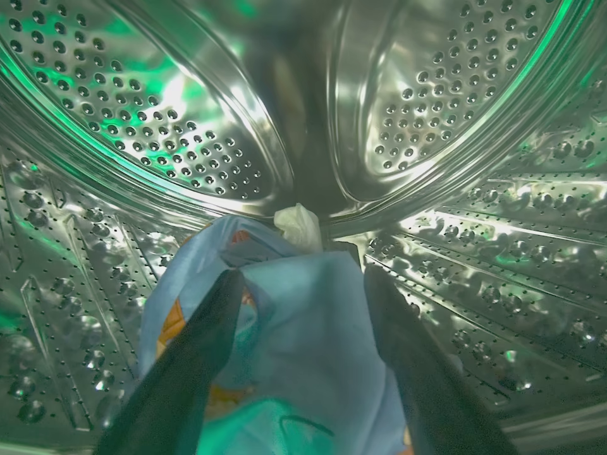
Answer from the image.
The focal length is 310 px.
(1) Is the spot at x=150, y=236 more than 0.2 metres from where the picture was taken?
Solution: yes
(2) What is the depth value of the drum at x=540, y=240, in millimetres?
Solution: 222 millimetres.
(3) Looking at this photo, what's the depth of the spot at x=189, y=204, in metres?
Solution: It's about 0.340 metres away.
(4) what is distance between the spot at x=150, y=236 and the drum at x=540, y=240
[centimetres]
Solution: Around 34.4 centimetres.
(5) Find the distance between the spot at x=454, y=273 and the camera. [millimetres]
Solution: Close to 268 millimetres.
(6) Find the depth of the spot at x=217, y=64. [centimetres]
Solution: Roughly 25.1 centimetres.
